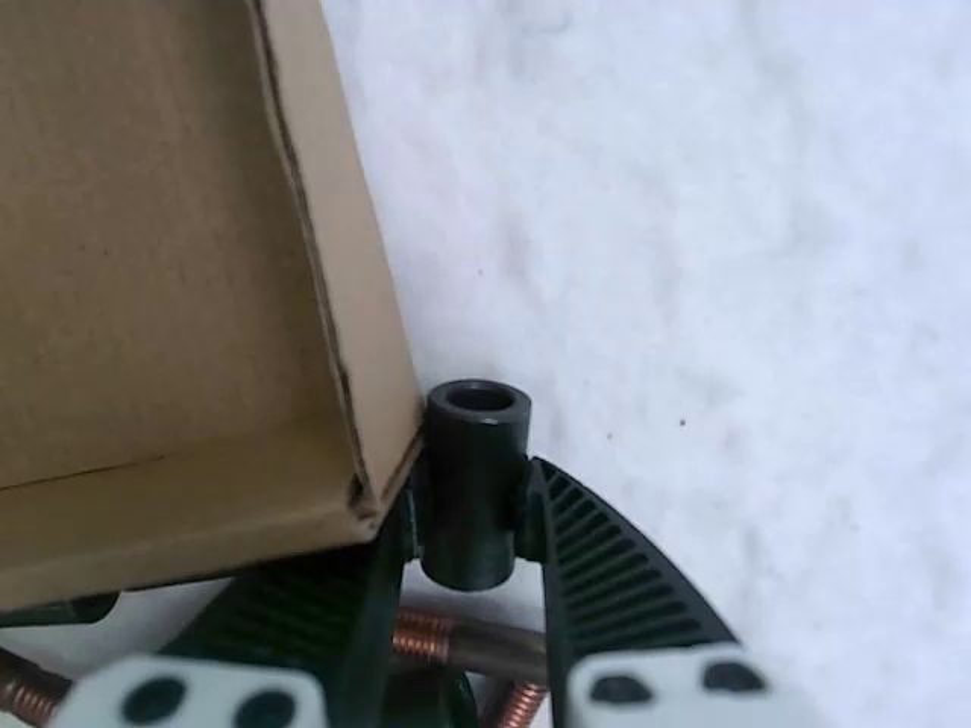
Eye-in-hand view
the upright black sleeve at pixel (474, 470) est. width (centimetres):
2
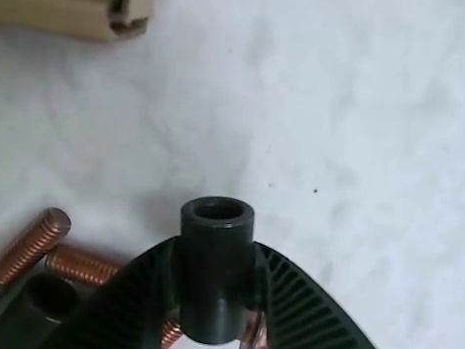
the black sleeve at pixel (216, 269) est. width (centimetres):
2
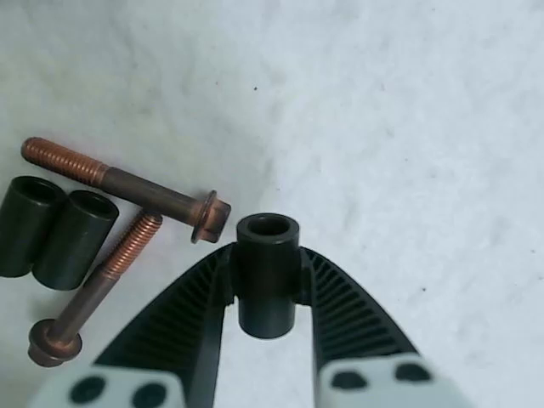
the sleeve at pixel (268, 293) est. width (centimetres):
2
